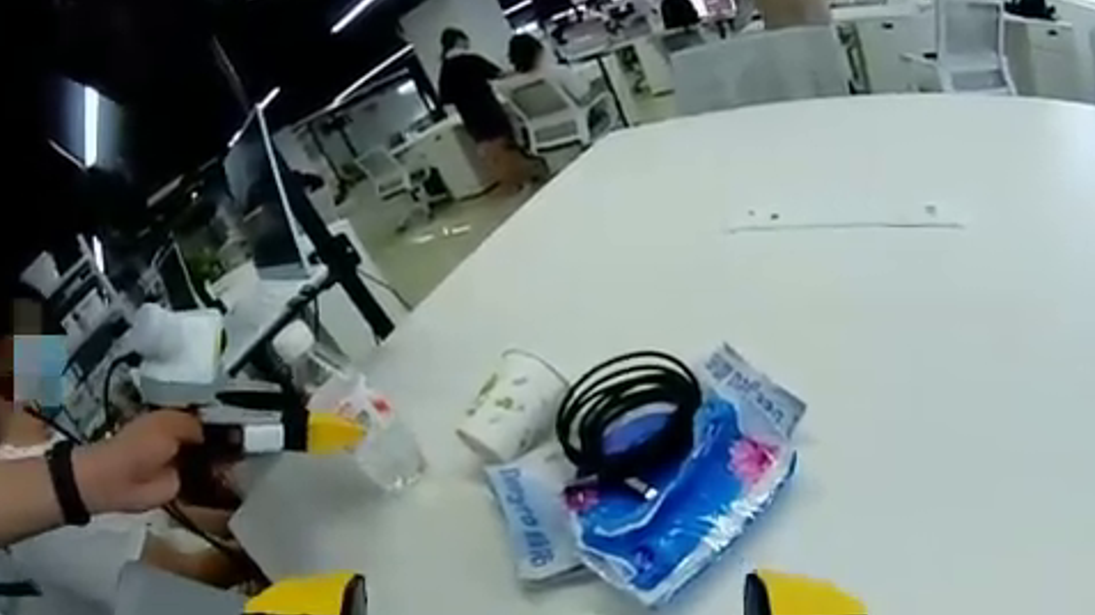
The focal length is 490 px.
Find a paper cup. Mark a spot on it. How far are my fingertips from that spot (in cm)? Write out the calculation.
Where the fingertips would meet: pixel (580, 561), depth ≈ 12.8 cm
Paper cup: pixel (515, 405), depth ≈ 36.4 cm
Ahead = object depth - fingertip depth = 36.4 - 12.8 = 23.6 cm
Right of the fingertips ≈ -2.9 cm
Down from the fingertips ≈ -2.4 cm
Straight-line distance = sqrt(ahead^2 + right^2 + down^2) = sqrt(23.6^2 + (-2.9)^2 + (-2.4)^2) = 23.9 cm
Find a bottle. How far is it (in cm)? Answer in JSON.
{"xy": [389, 455], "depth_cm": 38.7}
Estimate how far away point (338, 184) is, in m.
4.72
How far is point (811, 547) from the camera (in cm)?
22.9
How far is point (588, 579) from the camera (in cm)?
27.9
